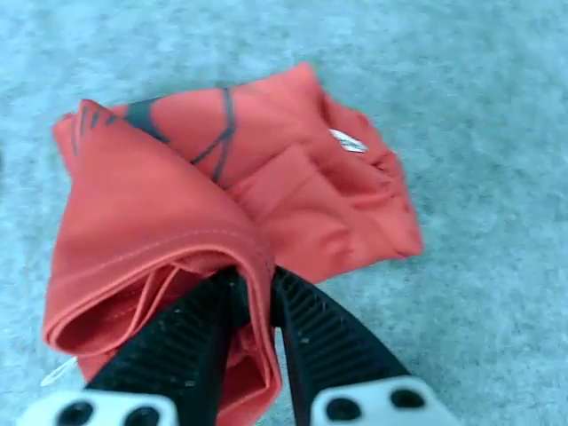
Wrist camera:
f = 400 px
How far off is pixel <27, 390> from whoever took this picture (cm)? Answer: The depth is 24.5 centimetres.
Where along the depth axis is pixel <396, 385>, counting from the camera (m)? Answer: That's 0.077 metres.
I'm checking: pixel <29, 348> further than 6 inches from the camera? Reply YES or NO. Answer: YES
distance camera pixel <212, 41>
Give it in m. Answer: 0.219 metres from the camera.
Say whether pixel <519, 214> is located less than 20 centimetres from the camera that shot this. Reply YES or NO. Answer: NO
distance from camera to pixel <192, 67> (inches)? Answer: It's about 8.7 inches away.
